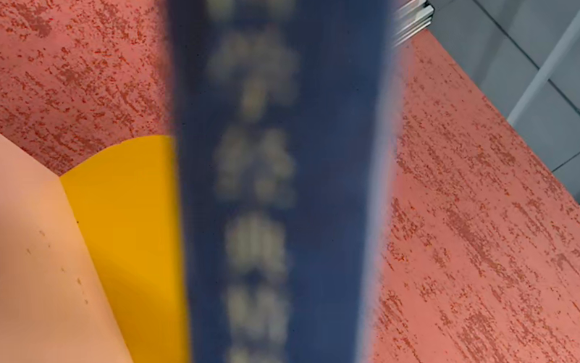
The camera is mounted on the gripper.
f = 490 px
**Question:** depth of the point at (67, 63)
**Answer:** Roughly 46.6 cm.

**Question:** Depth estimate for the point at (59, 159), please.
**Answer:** 57.6 cm or so.

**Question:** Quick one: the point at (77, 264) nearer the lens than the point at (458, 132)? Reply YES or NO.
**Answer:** YES

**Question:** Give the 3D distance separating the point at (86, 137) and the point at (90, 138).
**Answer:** Best guess: 0.8 cm.

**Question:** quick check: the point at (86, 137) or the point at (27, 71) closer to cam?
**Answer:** The point at (27, 71).

